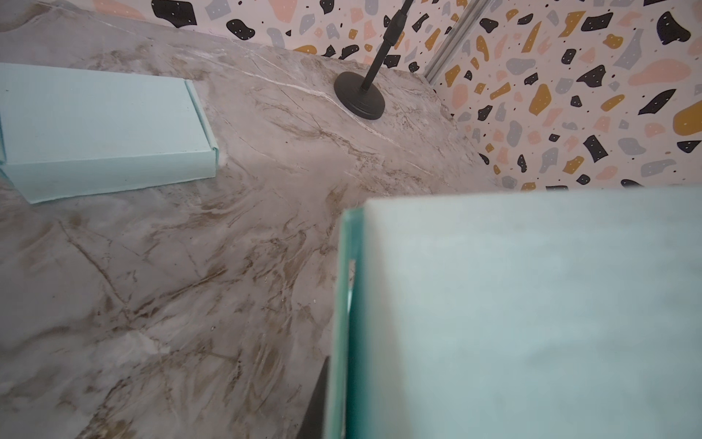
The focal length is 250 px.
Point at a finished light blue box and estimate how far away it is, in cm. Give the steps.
Pixel: (98, 131)
Edge pixels: (108, 72), (108, 192)
Size in pixels = 192 - 72 = 120 px
Physical size ~ 11.5 cm
Distance from the camera = focal length * physical size / size in pixels = 250 * 11.5 / 120 = 24.0 cm
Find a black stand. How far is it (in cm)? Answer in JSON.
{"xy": [359, 95], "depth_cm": 49.2}
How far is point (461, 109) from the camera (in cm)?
74.2
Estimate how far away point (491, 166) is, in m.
0.71
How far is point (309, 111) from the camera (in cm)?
42.9
